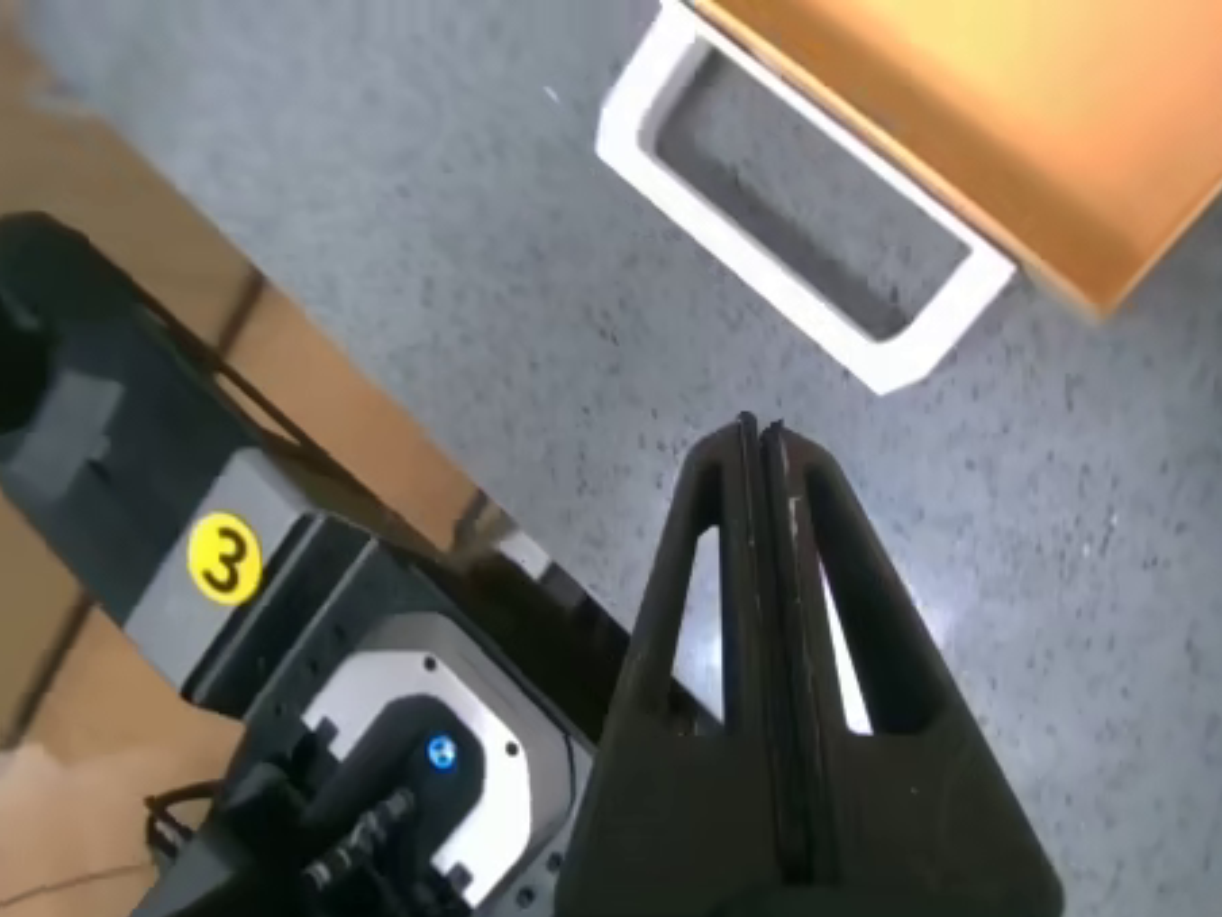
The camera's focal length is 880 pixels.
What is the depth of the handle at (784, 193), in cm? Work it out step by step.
Actual size: about 14.6 cm
Opposite edges: (628, 63), (958, 339)
Size in the image = sqrt((958 - 628)^2 + (339 - 63)^2) = 430 px
Depth = focal length * actual size / size in the image = 880 * 14.6 / 430 = 29.9 cm
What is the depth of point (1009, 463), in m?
0.305
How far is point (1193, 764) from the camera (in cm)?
29.6
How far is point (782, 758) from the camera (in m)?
0.074
